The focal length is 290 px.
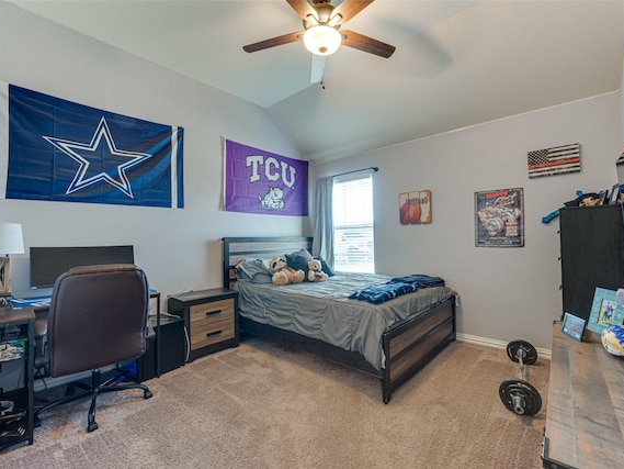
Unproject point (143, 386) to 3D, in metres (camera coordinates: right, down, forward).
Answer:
(-1.29, 1.16, 2.26)

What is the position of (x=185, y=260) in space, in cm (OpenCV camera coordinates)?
(-142, 30, 334)

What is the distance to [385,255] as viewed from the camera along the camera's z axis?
4.02 meters

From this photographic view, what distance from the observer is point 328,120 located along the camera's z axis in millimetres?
3946

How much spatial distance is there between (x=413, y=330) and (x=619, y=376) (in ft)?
4.35

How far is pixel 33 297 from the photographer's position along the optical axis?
2.38m

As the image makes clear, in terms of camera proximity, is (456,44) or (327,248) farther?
(327,248)

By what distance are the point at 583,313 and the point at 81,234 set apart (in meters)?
4.06

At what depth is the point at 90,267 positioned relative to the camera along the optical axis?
6.06 ft

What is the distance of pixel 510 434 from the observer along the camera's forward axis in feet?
5.73

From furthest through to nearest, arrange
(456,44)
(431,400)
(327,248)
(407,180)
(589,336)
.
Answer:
(327,248) > (407,180) > (456,44) > (431,400) > (589,336)

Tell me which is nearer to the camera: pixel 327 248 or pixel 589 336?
pixel 589 336

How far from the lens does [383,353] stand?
2116 mm

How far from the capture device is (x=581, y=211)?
2127 millimetres

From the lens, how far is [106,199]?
2781 millimetres

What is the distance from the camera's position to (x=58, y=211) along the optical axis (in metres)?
2.54

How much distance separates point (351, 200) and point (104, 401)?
3.55 m

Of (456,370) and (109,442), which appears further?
(456,370)

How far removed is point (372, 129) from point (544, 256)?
7.83 feet

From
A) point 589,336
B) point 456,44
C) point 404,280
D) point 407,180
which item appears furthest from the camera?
point 407,180

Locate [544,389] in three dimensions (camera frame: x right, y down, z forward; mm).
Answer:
(1780, 1182, 2218)

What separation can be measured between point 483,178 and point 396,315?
1.98 meters

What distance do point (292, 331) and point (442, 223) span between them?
2167 millimetres
